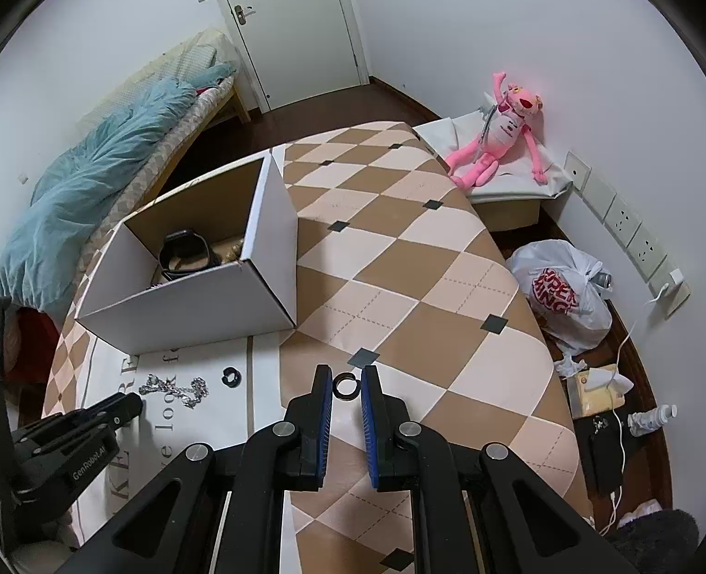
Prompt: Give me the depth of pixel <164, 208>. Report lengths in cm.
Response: About 21.6 centimetres.

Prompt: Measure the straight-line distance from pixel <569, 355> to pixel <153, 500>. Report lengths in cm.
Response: Somewhere around 71.3 centimetres.

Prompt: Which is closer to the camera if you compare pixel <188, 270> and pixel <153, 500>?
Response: Pixel <153, 500> is closer.

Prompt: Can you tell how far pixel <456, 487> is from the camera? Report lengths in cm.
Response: It's about 4.9 centimetres away.

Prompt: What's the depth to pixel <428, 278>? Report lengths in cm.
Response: 18.8 centimetres or so.

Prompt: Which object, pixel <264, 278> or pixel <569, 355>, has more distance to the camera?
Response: The more distant is pixel <569, 355>.

